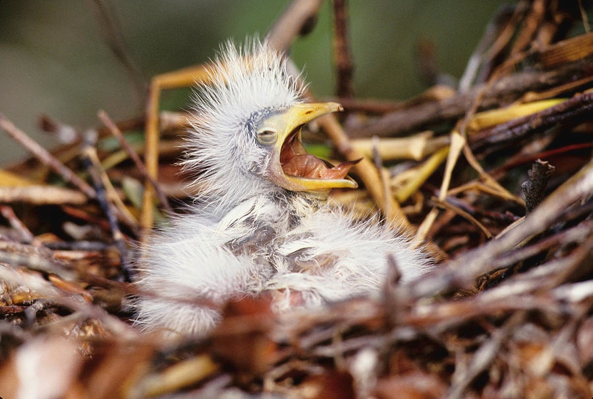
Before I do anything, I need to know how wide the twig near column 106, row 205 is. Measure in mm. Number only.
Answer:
5
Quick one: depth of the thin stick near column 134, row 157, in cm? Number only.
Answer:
35.0
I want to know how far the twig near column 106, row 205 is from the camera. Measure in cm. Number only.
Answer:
34.5
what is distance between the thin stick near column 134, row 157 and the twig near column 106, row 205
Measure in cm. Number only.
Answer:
2.5
